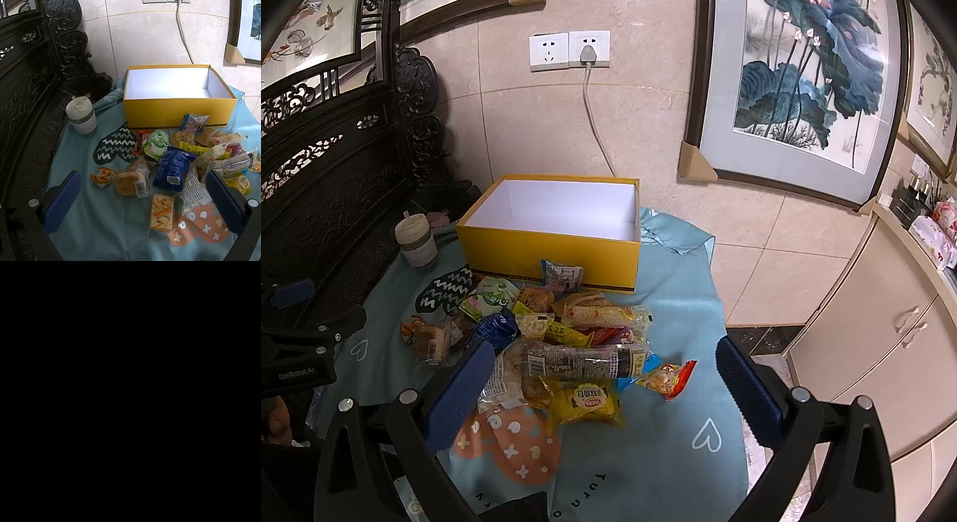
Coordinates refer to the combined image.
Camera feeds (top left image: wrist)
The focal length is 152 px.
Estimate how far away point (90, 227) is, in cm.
27.2
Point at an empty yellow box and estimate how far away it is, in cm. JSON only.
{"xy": [177, 111], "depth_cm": 40.8}
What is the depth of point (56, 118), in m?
0.433
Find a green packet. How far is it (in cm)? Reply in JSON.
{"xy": [155, 144], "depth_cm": 39.3}
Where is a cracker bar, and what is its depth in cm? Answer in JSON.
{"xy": [161, 211], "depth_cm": 27.5}
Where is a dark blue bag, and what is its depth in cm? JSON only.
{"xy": [173, 168], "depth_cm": 30.6}
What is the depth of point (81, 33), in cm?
39.8
